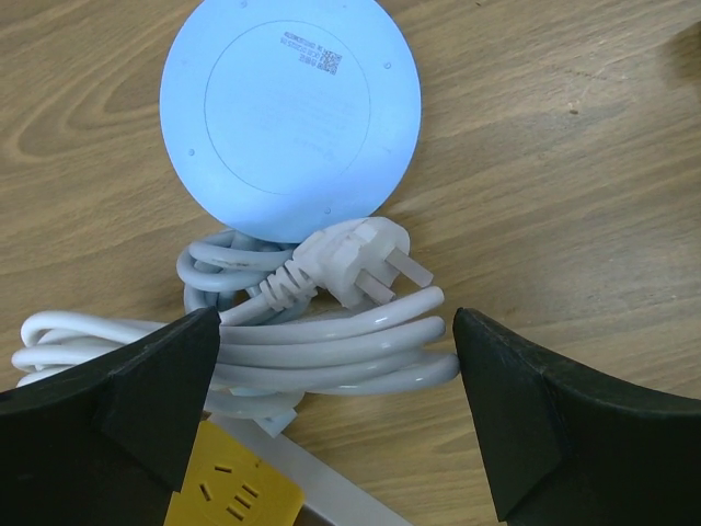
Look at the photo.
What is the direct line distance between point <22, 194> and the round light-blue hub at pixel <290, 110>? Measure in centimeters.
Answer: 17.2 cm
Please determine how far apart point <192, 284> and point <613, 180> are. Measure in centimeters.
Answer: 17.6 cm
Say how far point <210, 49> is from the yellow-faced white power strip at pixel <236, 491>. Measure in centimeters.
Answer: 17.4 cm
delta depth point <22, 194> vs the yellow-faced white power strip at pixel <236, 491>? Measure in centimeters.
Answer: 5.8 cm
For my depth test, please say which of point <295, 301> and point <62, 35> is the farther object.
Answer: point <62, 35>
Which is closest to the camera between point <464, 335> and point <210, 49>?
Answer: point <464, 335>
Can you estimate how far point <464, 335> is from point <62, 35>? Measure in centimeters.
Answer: 23.6 cm
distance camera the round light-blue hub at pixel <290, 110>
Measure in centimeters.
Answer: 16.2 cm
